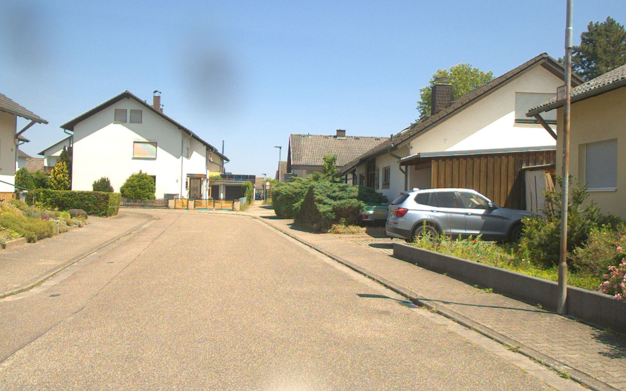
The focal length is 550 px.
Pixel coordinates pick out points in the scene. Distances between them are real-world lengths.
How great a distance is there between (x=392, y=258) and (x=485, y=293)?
4587 mm

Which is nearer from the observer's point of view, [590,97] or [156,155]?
[590,97]

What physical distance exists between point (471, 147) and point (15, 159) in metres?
18.9

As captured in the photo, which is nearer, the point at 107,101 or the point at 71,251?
the point at 71,251

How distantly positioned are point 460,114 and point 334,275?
1349 cm

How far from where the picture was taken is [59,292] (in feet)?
28.2

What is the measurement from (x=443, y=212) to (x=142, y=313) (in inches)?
416

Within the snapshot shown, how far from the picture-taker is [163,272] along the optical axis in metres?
10.7

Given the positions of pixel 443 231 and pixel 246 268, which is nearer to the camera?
pixel 246 268

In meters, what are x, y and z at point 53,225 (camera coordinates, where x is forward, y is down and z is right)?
(16.90, 0.86, -7.91)

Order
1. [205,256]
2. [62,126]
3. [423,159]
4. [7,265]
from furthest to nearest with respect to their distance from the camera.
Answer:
[62,126], [423,159], [205,256], [7,265]

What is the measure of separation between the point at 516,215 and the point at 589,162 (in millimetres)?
2321

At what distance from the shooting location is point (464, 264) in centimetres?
1049

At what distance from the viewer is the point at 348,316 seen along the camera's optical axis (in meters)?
7.11

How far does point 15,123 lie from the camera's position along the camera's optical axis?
23.0 m

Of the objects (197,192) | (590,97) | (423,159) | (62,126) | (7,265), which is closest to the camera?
(7,265)

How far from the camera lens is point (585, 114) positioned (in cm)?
1466

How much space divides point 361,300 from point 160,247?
8681 millimetres

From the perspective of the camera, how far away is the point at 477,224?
15739 mm

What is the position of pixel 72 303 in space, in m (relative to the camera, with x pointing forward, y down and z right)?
(7.63, 1.42, -3.30)

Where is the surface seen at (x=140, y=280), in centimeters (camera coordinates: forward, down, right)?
(960, 141, -299)

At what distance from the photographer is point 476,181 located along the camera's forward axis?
19.0 metres

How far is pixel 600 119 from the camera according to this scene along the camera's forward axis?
14016 mm
